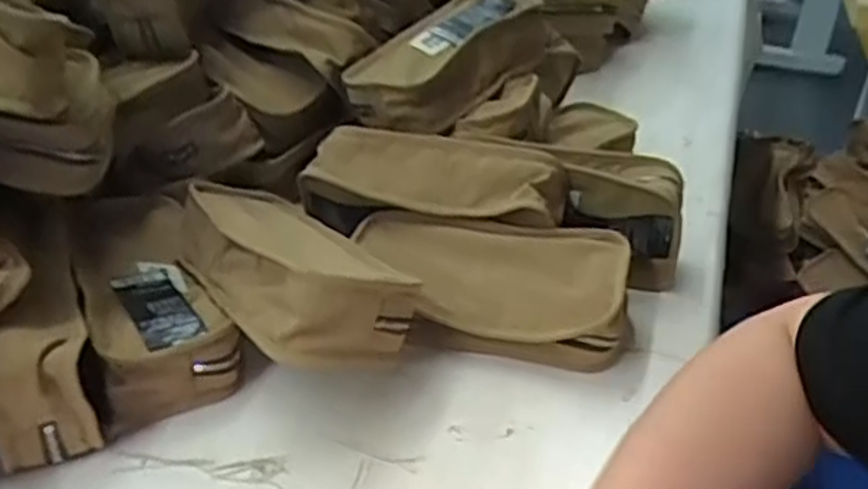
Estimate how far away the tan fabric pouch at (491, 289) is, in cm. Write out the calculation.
Edges: (351, 238), (629, 264)
True size ≈ 18.7 cm
Apparent size = √((629 − 351)² + (264 − 238)²) = 279 px
Focal length ≈ 830 px
Depth = focal length × true size ÷ apparent size = 830 × 18.7 ÷ 279 = 55.6 cm
